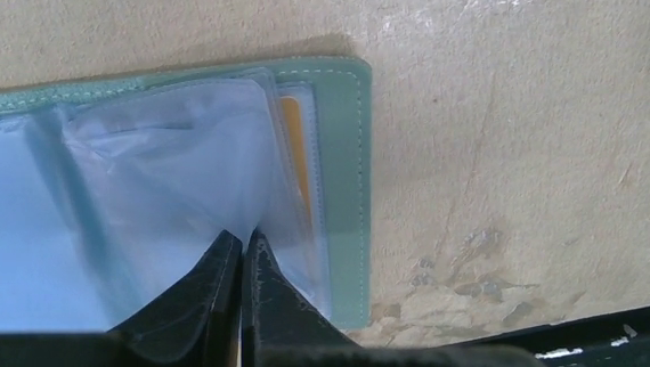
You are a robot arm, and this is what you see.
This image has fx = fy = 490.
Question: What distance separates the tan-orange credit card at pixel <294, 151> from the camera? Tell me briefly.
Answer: The depth of the tan-orange credit card at pixel <294, 151> is 14.0 centimeters.

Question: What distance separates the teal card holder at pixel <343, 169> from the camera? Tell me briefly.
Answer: The depth of the teal card holder at pixel <343, 169> is 14.8 centimeters.

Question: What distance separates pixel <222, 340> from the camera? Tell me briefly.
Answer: The depth of pixel <222, 340> is 8.8 centimeters.

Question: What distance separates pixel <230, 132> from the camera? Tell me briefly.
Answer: The depth of pixel <230, 132> is 13.1 centimeters.

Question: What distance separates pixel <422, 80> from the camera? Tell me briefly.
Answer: The depth of pixel <422, 80> is 13.6 centimeters.

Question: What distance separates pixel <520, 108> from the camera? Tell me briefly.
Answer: The depth of pixel <520, 108> is 14.6 centimeters.

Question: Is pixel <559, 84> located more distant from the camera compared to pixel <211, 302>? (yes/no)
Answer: yes

